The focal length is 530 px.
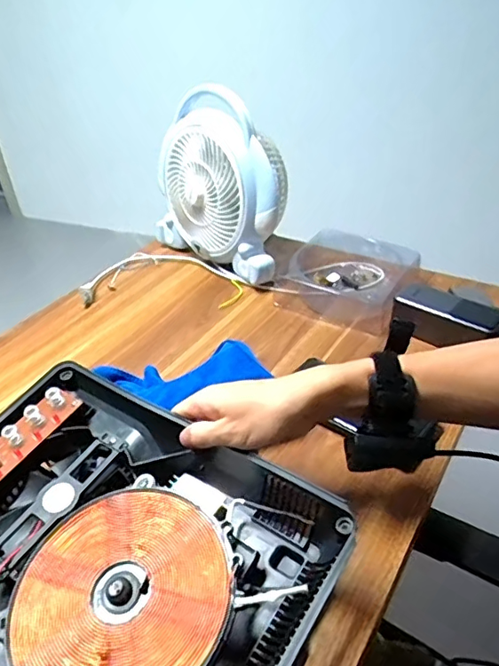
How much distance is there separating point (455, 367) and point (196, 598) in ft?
0.841

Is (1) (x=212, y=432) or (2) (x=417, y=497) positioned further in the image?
(2) (x=417, y=497)

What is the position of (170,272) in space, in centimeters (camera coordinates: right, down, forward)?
(-13.1, -10.2, 88.2)

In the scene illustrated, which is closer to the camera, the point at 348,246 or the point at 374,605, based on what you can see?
the point at 374,605

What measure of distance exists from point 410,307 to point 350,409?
0.289 metres

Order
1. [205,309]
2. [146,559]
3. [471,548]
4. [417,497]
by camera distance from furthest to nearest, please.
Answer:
1. [205,309]
2. [471,548]
3. [417,497]
4. [146,559]

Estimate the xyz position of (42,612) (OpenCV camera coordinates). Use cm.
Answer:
(-14.4, 19.4, 36.6)

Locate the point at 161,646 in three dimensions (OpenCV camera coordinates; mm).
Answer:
(-57, 201, 339)

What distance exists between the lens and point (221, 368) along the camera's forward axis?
1.787 ft

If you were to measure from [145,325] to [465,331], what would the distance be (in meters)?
0.431

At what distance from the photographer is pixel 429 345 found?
67.1 centimetres

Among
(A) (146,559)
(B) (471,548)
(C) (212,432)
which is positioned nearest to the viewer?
(A) (146,559)

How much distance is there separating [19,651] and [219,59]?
158.0cm

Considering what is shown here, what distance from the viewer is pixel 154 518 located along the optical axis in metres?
0.404

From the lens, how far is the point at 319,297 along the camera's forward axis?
30.26 inches

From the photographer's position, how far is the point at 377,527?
18.52 inches

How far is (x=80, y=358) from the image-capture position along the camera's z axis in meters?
0.702

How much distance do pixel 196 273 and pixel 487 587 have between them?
0.590 meters

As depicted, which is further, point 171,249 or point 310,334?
point 171,249

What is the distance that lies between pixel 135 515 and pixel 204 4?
1494mm

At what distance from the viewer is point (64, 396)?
20.11 inches

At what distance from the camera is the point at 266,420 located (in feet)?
1.392

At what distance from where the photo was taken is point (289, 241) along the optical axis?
976 mm
